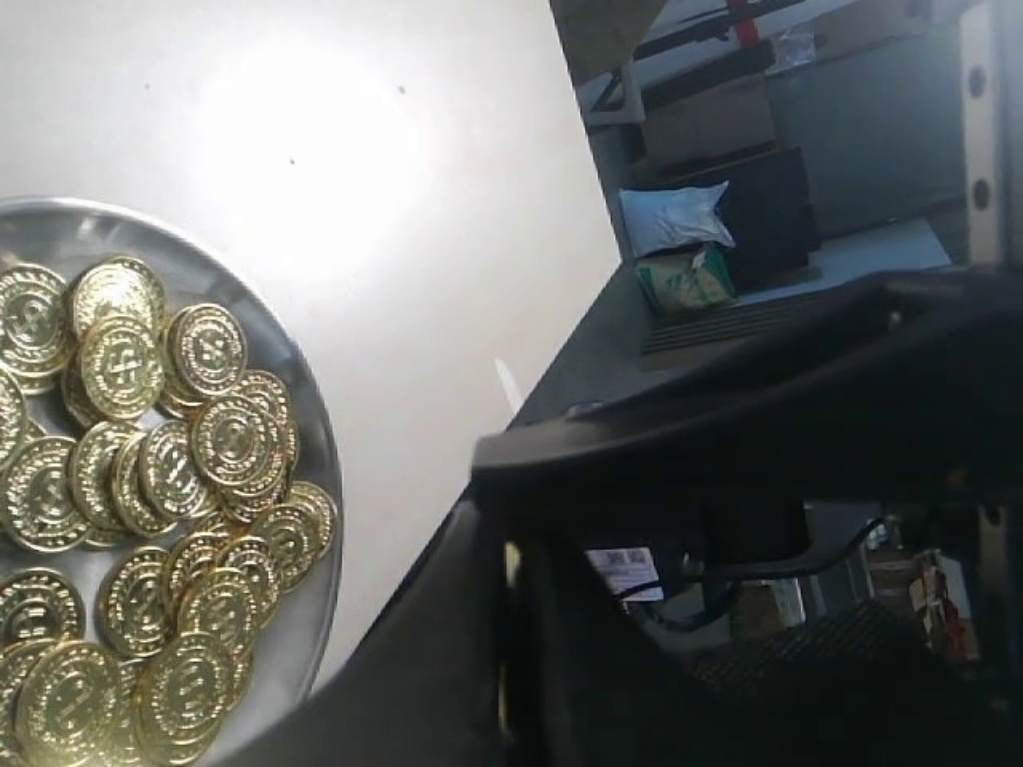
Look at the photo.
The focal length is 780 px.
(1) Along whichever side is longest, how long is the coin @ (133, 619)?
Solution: 3.2cm
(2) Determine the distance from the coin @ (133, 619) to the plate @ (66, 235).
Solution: 12.5cm
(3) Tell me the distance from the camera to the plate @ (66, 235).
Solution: 24.9cm
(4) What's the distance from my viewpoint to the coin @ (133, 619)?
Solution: 25.8cm
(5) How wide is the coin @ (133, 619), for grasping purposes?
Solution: 2.1cm
